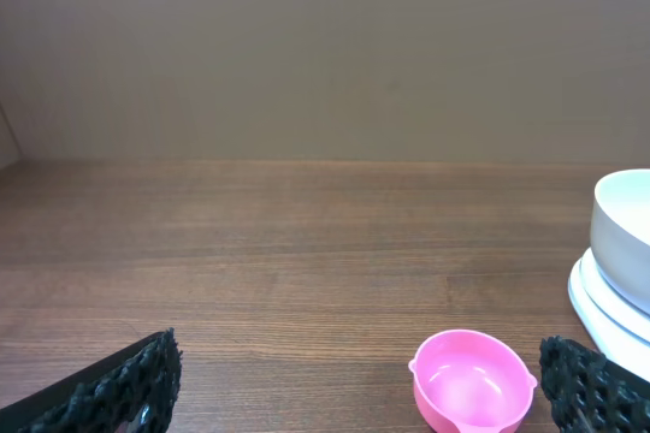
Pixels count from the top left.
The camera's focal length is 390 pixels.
Q: Sideways move to line up with the pink scoop, please. A rough figure will do.
A: 7 centimetres to the right
Q: Sideways move to line up with the scale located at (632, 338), please. A rough figure will do.
A: 19 centimetres to the right
Q: What is the depth gap between the gripper fingertips and the pink scoop, along the approach direction only? A rough figure will do.
A: 12 centimetres
Q: how much further forward from the jaw tips to the scale
A rough figure will do.
A: 15 centimetres
Q: gripper cam: up or down to line up with the pink scoop?
A: Down
